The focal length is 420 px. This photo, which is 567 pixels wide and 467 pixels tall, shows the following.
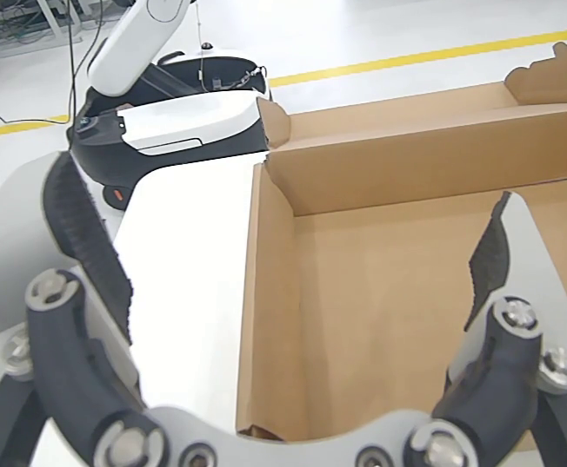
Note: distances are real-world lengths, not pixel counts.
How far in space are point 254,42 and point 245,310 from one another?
90.98 inches

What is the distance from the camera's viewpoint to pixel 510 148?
344 mm

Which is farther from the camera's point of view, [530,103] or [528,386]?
[530,103]

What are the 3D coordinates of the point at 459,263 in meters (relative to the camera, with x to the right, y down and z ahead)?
(0.135, 0.023, 0.323)

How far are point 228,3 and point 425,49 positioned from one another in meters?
1.557

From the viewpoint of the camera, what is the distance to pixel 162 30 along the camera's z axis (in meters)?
1.170

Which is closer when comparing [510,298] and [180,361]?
[510,298]

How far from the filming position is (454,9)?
2143mm

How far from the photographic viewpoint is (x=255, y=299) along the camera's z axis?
10.20 inches

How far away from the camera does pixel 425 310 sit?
304 millimetres

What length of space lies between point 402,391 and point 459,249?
4.86 inches

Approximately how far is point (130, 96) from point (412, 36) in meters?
1.473

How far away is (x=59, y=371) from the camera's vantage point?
72 mm

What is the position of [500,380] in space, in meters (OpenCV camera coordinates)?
(0.039, 0.027, 0.078)

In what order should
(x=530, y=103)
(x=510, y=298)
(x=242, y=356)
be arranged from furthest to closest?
(x=530, y=103), (x=242, y=356), (x=510, y=298)

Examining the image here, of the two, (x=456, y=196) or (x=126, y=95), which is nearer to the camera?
(x=456, y=196)

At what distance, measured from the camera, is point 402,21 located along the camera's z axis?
2149mm

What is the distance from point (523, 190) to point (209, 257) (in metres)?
0.286

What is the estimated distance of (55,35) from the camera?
300.7 centimetres

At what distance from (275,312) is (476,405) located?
215 mm

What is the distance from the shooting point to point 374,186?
0.368m

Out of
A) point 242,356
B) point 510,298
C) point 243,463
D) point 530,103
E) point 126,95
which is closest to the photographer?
point 243,463

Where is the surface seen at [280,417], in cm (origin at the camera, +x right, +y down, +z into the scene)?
(-0.2, 10.0, 24.1)
